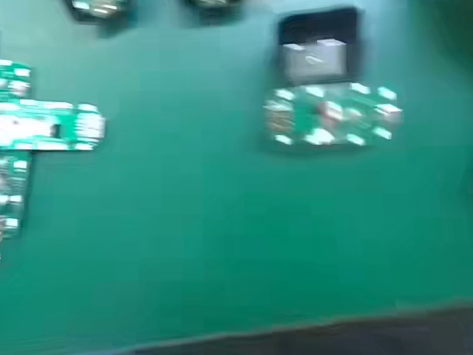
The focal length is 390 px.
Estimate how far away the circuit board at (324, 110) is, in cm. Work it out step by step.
Endpoints: (264, 114), (402, 114)
Real span ≈ 7.3 cm
Span in the image = 402 - 264 = 138 px
Depth = focal length * real span / span in the image = 390 * 7.3 / 138 = 20.6 cm
